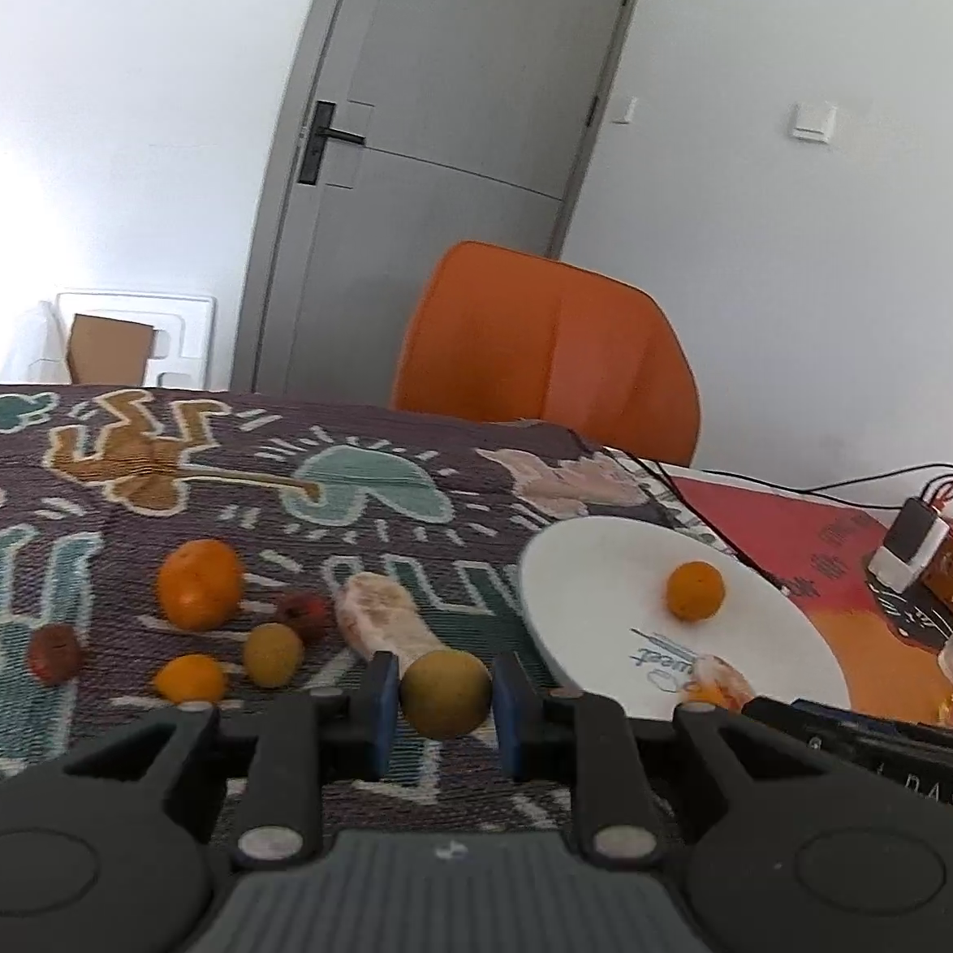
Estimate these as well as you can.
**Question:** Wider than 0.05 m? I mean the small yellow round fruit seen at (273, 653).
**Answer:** no

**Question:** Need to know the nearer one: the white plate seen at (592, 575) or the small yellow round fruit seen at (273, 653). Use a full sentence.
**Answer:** The white plate seen at (592, 575) and the small yellow round fruit seen at (273, 653) differ in depth, and the closer of them is the small yellow round fruit.

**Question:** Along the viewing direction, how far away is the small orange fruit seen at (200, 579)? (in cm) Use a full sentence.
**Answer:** The range from the camera to the small orange fruit seen at (200, 579) is 24.7 cm.

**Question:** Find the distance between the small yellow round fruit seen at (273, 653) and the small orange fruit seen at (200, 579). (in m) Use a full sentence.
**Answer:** In the real scene, the small yellow round fruit seen at (273, 653) and the small orange fruit seen at (200, 579) are separated by 0.046 m, point to point.

